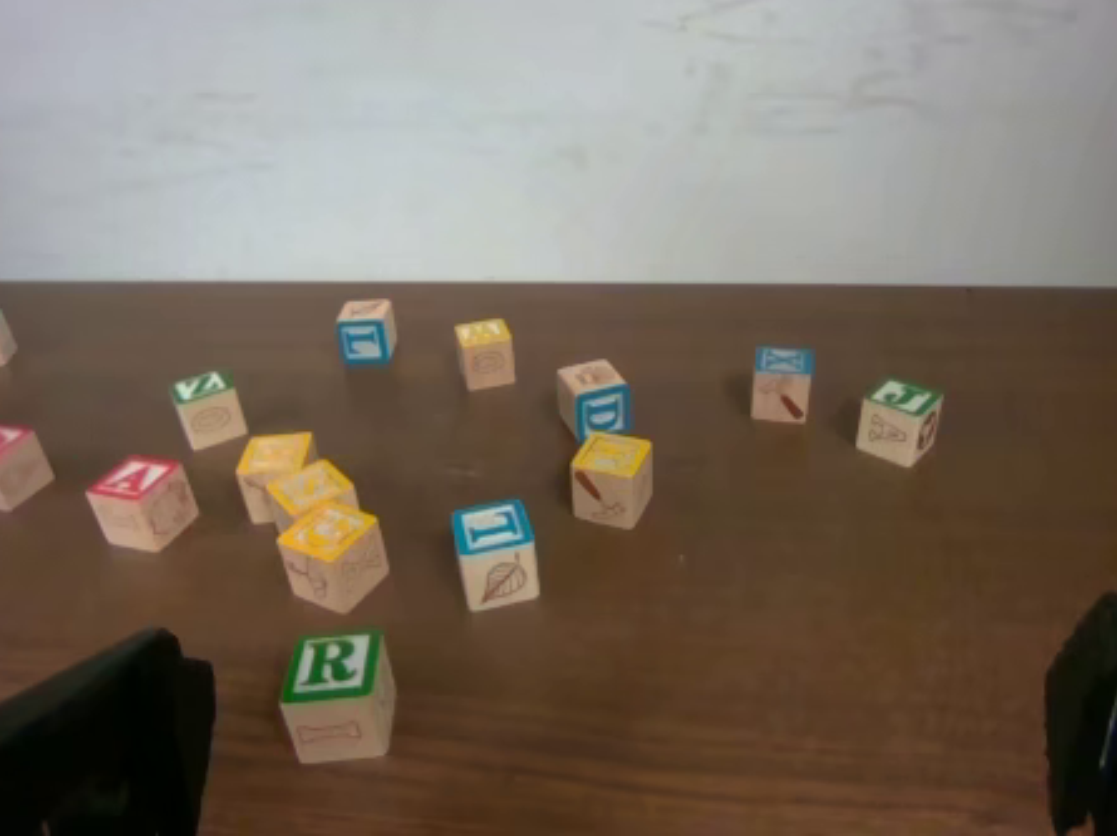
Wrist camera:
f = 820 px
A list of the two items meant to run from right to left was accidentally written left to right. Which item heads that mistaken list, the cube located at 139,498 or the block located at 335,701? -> The cube.
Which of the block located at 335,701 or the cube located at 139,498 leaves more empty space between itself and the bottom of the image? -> The cube.
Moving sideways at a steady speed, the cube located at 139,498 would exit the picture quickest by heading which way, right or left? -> Left.
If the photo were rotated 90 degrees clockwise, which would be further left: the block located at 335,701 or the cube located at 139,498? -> The block.
